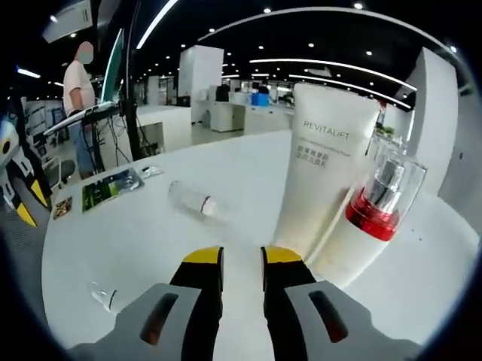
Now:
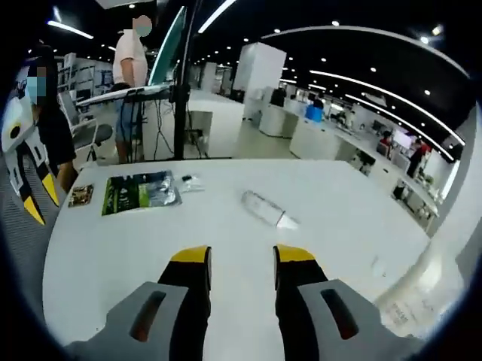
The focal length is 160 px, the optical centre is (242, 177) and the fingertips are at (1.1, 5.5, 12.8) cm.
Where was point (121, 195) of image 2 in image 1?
[95, 194]
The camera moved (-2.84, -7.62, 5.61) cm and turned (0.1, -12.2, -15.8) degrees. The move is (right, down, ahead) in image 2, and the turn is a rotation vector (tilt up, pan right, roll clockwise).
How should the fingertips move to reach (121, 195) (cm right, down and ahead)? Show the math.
Match in image 1: (95, 194)
Lens distortion: too large to triangulate
Depth ≈ 23.9 cm
Right of the camera ≈ -23.0 cm
Down from the camera ≈ 3.4 cm
From the fingertips = (right, down, depth) − fingertips = (-23.0, 3.4, 23.9) − (1.1, 5.5, 12.8) = (-24.1, -2.1, 11.1) cm
Between the fingers? no
